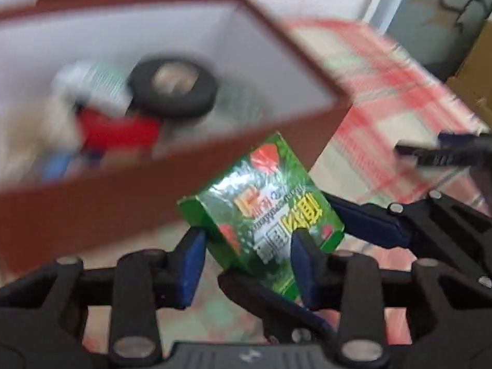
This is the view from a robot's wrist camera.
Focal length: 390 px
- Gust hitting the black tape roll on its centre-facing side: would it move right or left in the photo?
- left
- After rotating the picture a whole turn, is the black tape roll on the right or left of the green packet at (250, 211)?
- left
